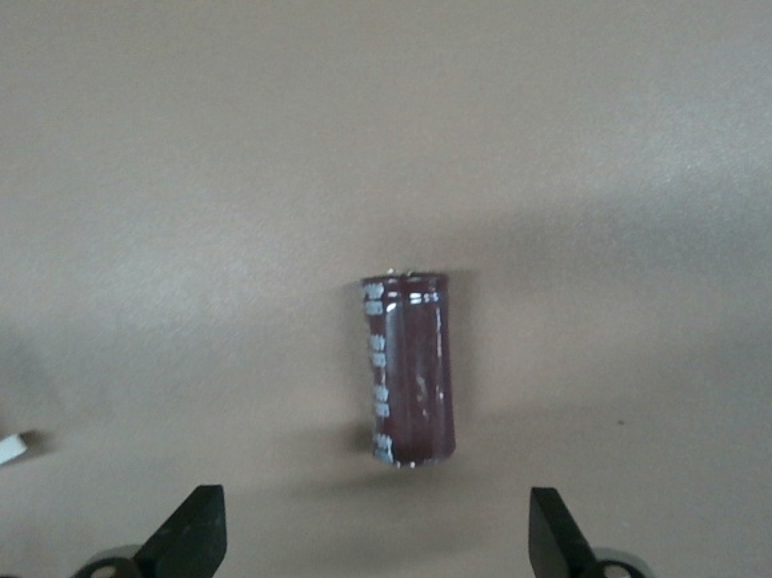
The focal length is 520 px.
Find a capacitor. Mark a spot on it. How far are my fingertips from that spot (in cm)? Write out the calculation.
Where the fingertips would meet: at (377, 515), depth ≈ 16.4 cm
Capacitor: at (408, 370), depth ≈ 16.2 cm
Ahead = object depth − fingertip depth = 16.2 − 16.4 = -0.2 cm
Right of the fingertips ≈ 1.0 cm
Down from the fingertips ≈ -4.6 cm
Total distance = √(ahead² + right² + down²) = √((-0.2)² + 1.0² + (-4.6)²) = 4.7 cm
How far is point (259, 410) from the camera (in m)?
0.194
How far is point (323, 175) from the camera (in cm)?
18.4
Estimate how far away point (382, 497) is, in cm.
19.6
